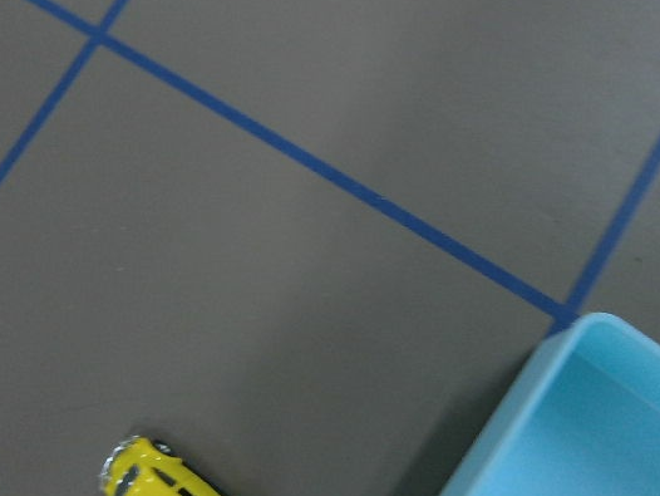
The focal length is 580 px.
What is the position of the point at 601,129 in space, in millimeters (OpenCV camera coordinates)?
(187, -81, 392)

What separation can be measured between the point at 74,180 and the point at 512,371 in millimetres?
337

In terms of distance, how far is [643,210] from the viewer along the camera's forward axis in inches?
14.94

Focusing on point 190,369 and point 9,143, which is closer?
point 190,369

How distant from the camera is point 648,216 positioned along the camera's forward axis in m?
0.379

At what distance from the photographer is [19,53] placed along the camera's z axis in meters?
0.457

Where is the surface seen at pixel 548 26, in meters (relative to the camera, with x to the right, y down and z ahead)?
(0.158, -0.160, 0.410)

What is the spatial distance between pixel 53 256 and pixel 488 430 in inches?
12.63

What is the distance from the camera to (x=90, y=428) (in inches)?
15.54

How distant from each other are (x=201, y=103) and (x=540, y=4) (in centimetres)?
25.9

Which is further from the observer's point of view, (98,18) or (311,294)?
(98,18)

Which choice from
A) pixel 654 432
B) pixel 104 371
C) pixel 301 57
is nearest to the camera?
pixel 654 432

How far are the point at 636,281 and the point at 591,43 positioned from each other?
0.562 ft

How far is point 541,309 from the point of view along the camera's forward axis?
0.375 m

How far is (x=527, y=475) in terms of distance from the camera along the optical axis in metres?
0.354

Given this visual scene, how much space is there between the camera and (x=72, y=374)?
403 millimetres

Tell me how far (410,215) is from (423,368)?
10.2 centimetres

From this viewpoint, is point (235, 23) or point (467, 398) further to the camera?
point (235, 23)

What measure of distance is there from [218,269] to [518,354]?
20.8cm

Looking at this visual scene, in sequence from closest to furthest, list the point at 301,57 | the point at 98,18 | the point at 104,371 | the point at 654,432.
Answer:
the point at 654,432
the point at 104,371
the point at 301,57
the point at 98,18

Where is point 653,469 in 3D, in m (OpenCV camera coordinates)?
(0.195, 0.133, 0.348)

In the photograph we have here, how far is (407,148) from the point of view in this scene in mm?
405

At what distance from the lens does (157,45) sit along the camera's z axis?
443mm
